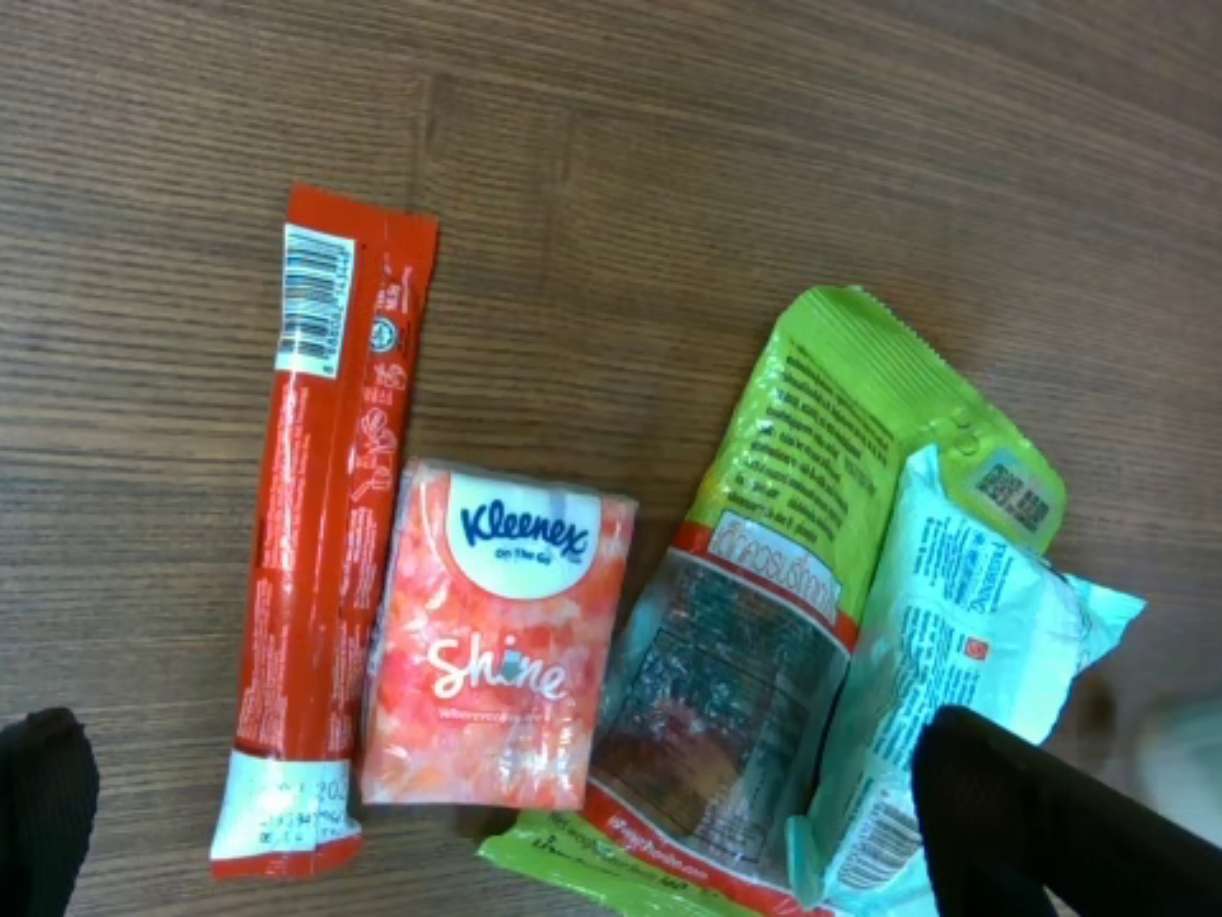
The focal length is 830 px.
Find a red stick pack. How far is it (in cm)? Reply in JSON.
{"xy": [357, 268], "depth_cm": 18.7}
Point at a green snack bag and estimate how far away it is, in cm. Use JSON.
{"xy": [737, 645], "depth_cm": 20.7}
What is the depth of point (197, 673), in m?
0.19
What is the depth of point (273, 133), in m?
0.18
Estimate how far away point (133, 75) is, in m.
0.17
